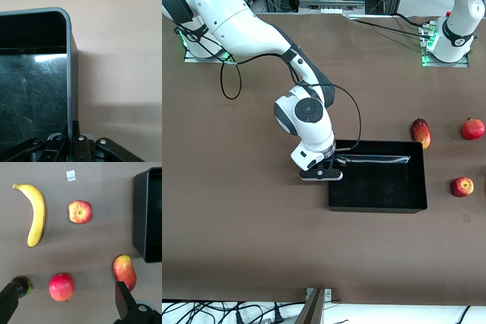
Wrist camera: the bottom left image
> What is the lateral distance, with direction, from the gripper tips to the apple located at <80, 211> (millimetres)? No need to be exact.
Right by 16 millimetres.
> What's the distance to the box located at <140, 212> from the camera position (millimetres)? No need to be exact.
About 445 millimetres.
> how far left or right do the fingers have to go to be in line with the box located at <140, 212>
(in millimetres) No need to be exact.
Right by 178 millimetres.
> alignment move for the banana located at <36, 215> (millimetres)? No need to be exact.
Left by 107 millimetres, then up by 57 millimetres.
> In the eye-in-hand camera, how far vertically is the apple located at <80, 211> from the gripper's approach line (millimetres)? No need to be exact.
Up by 68 millimetres.
